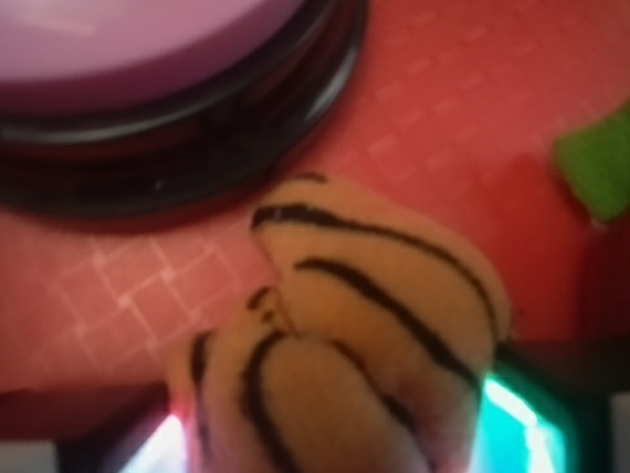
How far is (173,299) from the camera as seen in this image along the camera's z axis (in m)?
0.072

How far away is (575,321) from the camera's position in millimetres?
79

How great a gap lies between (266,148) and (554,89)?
0.210 ft

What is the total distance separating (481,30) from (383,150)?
3.6 centimetres

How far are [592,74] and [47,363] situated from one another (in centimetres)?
12.1

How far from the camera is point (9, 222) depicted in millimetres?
71

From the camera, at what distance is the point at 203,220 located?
75 millimetres

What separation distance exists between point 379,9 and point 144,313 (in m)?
0.074

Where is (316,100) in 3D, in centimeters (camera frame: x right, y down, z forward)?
(0.0, -2.2, 7.2)

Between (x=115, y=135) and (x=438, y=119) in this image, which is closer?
(x=115, y=135)

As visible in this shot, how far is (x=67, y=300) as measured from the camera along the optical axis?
0.070 m

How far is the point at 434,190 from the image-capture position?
0.081 metres

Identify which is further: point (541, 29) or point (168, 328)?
point (541, 29)

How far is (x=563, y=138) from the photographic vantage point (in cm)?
8.0

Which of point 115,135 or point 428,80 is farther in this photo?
point 428,80

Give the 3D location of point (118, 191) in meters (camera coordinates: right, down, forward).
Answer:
(-0.029, -0.007, 0.063)

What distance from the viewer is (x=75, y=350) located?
0.227 ft
